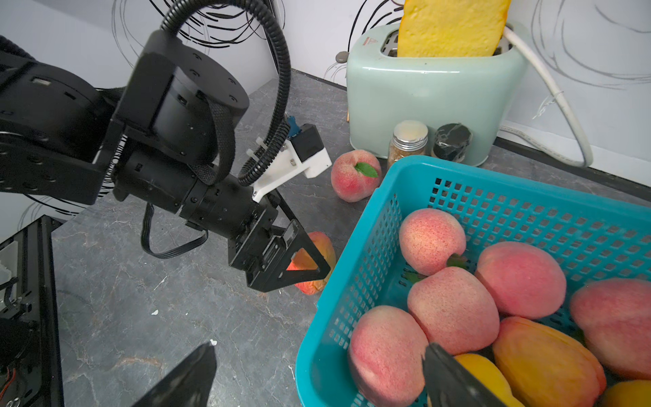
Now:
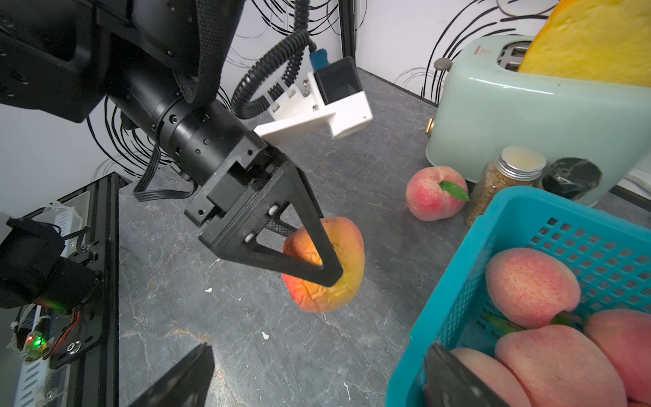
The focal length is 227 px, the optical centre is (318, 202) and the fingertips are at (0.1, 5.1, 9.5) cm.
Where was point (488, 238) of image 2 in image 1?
[387, 206]
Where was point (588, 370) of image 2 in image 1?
[463, 298]
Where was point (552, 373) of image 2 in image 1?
[439, 308]
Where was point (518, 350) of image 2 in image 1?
[417, 296]
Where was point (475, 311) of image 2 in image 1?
[397, 272]
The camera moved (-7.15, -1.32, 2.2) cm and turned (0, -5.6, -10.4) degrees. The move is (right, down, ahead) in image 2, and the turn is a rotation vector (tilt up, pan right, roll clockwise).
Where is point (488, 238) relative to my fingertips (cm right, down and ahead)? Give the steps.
Match in image 1: (387, 206)
Lens distortion: small
With the camera's turn undone = (387, 206) rotated by (0, 5.6, 10.4) degrees = (410, 221)
Disparity in x = 410 - 488 = -78 px
Pixels from centre = 410 - 318 = 92 px
Depth = (focal length · move right - pixels from centre · move ahead) / disparity = (227 · (-7.15) - 92 · 2.2) / (-78) = (-1623.05 - 202.4) / (-78) = -1825.45 / (-78) = 23.4 cm
Right of the camera ≈ 17.6 cm
Down from the camera ≈ 3.5 cm
From the fingertips = (right, down, depth) - fingertips = (17.6, 3.5, 23.4) - (0.1, 5.1, 9.5) = (17.5, -1.6, 13.9) cm
Is that point where the fingertips would close? no
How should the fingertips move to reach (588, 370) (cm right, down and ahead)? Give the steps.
Match in image 1: (463, 298)
Lens distortion: small
With the camera's turn undone = (463, 298) rotated by (0, 5.6, 10.4) degrees = (475, 333)
Disparity in x = 475 - 588 = -113 px
Pixels from centre = 475 - 318 = 157 px
Depth = (focal length · move right - pixels from centre · move ahead) / disparity = (227 · (-7.15) - 157 · 2.2) / (-113) = (-1623.05 - 345.4) / (-113) = -1968.45 / (-113) = 17.4 cm
Right of the camera ≈ 20.7 cm
Down from the camera ≈ 12.1 cm
From the fingertips = (right, down, depth) - fingertips = (20.7, 12.1, 17.4) - (0.1, 5.1, 9.5) = (20.6, 7.0, 7.9) cm
Is that point where the fingertips would close? no
